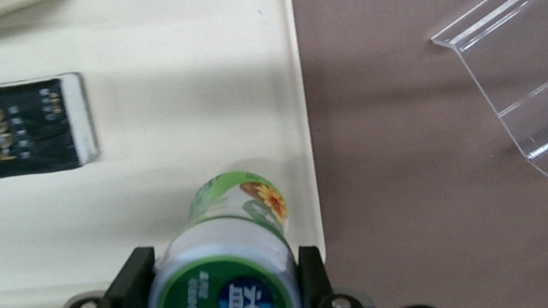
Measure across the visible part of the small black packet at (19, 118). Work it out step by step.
Actual size: about 5.3 cm
Edges: (14, 83), (28, 174)
Size in the image = sqrt((28 - 14)^2 + (174 - 83)^2) = 92 px
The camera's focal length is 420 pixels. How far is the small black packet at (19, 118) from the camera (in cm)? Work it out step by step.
Depth = focal length * actual size / size in the image = 420 * 5.3 / 92 = 24.2 cm
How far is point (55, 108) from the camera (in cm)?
23.0
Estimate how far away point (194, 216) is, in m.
0.20
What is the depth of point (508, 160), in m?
0.25
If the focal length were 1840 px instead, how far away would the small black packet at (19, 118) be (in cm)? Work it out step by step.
Depth = focal length * actual size / size in the image = 1840 * 5.3 / 92 = 106.0 cm
